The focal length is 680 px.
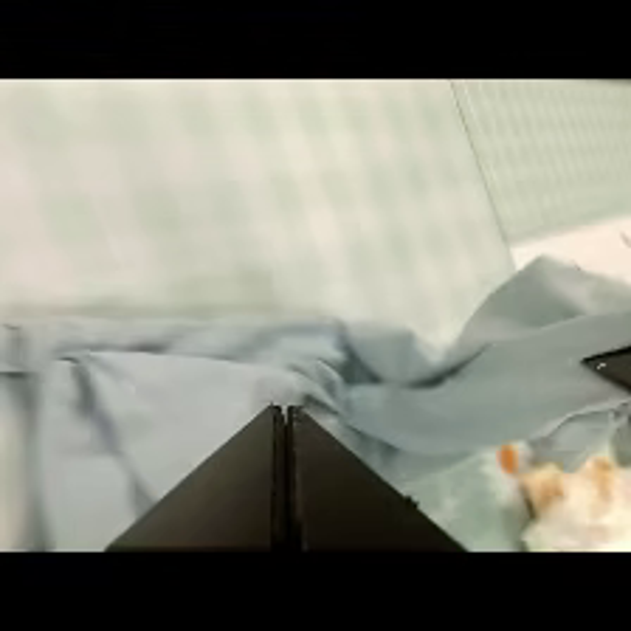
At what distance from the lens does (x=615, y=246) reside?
1.15 m

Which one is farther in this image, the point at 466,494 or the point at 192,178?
the point at 466,494

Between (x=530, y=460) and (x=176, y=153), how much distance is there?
1.845 feet

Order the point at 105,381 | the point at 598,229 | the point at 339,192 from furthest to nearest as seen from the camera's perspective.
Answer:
1. the point at 598,229
2. the point at 339,192
3. the point at 105,381

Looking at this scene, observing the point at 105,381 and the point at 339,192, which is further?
the point at 339,192

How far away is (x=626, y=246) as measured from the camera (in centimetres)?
117.8

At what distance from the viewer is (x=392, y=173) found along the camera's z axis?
0.78 meters

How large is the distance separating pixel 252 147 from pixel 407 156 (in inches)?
9.56

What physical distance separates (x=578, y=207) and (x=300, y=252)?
0.64 m

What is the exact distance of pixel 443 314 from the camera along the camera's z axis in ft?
2.58

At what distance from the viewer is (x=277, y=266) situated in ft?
2.07

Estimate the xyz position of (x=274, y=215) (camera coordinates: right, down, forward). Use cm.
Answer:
(-1.8, -10.5, 64.2)

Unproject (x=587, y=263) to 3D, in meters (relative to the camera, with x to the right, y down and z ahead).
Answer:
(0.460, -0.099, 1.061)

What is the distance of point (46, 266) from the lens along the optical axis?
0.48m

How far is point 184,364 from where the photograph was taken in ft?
1.79

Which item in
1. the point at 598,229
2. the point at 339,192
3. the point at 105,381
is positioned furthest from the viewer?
the point at 598,229

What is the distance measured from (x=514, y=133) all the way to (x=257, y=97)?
49.9cm

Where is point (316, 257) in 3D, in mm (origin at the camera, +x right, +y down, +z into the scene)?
(23, -68, 669)

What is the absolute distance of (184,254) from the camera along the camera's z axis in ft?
1.85

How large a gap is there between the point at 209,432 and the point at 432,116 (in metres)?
0.54

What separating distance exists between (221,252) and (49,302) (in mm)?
163

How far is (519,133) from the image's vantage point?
1013mm

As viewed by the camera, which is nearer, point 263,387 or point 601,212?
point 263,387
